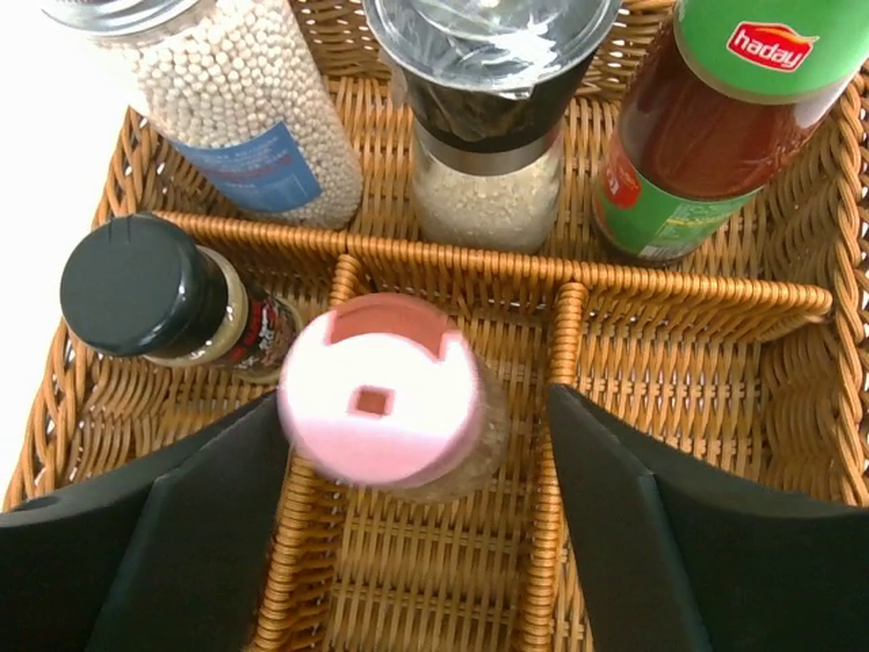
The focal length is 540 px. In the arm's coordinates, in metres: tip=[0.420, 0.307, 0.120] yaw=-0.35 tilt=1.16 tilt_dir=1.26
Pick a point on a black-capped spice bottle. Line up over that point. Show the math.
Black-capped spice bottle: at (145, 292)
Going straight down, the gripper lands at: (418, 399)
Gap right in the image ≈ -0.072 m
Gap up in the image ≈ 0.027 m
Image right, in the arm's axes = (cos(yaw), sin(yaw)) = (cos(-0.35), sin(-0.35)) = (0.939, -0.343)
Image up, in the arm's axes = (-sin(yaw), cos(yaw)) = (0.343, 0.939)
Move = gap right · image right + gap up · image up = -0.072 · (0.939, -0.343) + 0.027 · (0.343, 0.939) = (-0.058, 0.050) m
Target = tip + move = (0.420, 0.307) + (-0.058, 0.050) = (0.362, 0.357) m
Length of the move = √((-0.058)² + 0.050²) = 0.077 m
Lined up to begin with (within 0.02 m)? 0.077 ≥ 0.02, so no
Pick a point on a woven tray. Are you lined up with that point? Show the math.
Woven tray: at (731, 353)
Going straight down, the gripper lands at: (418, 399)
Gap right in the image ≈ 0.122 m
Gap up in the image ≈ 0.028 m
Image right, in the arm's axes = (cos(yaw), sin(yaw)) = (cos(-0.35), sin(-0.35)) = (0.939, -0.343)
Image up, in the arm's axes = (-sin(yaw), cos(yaw)) = (0.343, 0.939)
Move = gap right · image right + gap up · image up = 0.122 · (0.939, -0.343) + 0.028 · (0.343, 0.939) = (0.124, -0.016) m
Target = tip + move = (0.420, 0.307) + (0.124, -0.016) = (0.544, 0.291) m
Length of the move = √(0.124² + (-0.016)²) = 0.125 m
Lined up (within 0.02 m)? 0.125 ≥ 0.02, so no
